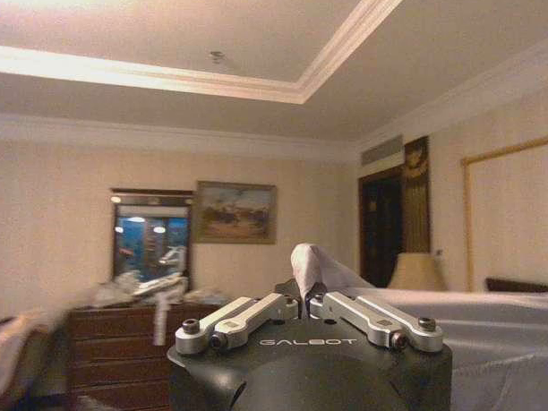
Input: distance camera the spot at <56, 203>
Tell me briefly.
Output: 3.11 metres.
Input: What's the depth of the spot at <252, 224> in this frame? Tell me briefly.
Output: Estimated at 3.55 metres.
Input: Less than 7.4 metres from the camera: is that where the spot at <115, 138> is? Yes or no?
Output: Yes.
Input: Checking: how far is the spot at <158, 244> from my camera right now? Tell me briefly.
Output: 3.31 metres.
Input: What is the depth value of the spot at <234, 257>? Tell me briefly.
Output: About 3.48 metres.
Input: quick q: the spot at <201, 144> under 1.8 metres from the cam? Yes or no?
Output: No.
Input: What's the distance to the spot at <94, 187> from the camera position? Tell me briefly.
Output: 3.20 metres, roughly.
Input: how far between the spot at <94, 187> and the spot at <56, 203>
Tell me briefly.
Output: It's about 0.34 metres.
